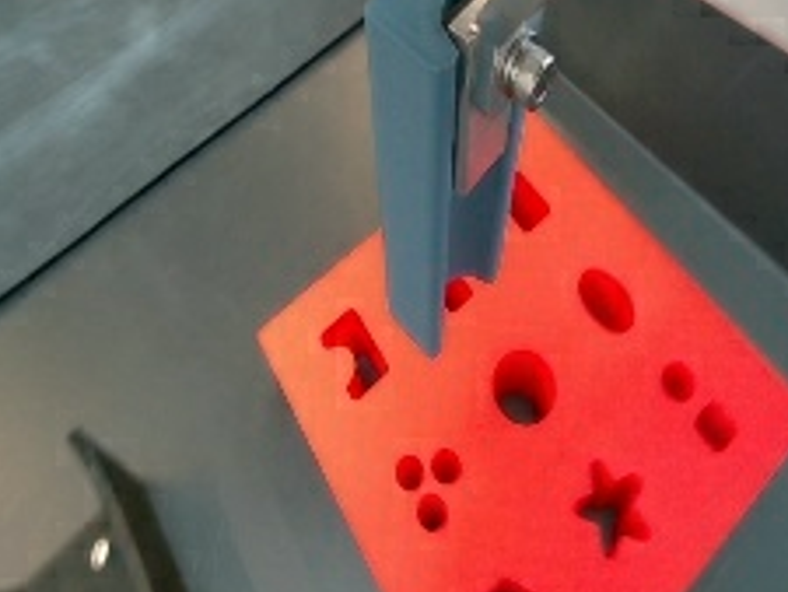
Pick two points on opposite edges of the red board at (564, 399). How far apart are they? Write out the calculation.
Real size ≈ 22.8 cm
Endpoints: (369, 564), (699, 287)
Size in the image = sqrt((699 - 369)^2 + (564 - 287)^2) = 431 px
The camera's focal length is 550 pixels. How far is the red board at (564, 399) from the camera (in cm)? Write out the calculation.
Distance from the camera = focal length * real size / size in the image = 550 * 22.8 / 431 = 29.1 cm
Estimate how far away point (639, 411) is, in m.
0.303
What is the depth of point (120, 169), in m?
0.448
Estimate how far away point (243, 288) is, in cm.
41.4
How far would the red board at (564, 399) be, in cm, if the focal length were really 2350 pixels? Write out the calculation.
Distance from the camera = focal length * real size / size in the image = 2350 * 22.8 / 431 = 124.3 cm
